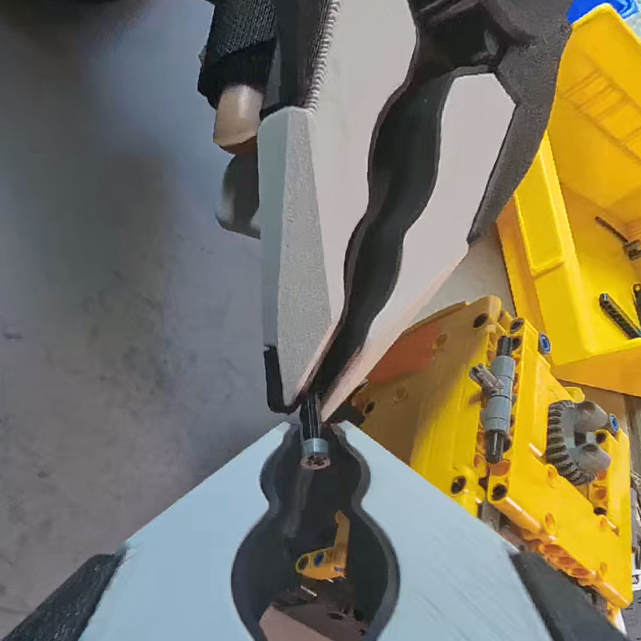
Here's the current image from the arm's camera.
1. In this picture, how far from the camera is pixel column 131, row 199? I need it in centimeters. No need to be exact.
approx. 26 centimeters
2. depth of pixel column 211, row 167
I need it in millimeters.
approx. 303 millimeters
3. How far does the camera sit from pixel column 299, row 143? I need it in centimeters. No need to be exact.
approx. 15 centimeters
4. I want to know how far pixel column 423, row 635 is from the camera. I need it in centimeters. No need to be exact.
approx. 7 centimeters
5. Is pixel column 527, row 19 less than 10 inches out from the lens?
yep
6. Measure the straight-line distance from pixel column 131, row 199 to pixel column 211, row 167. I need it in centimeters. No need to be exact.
approx. 5 centimeters
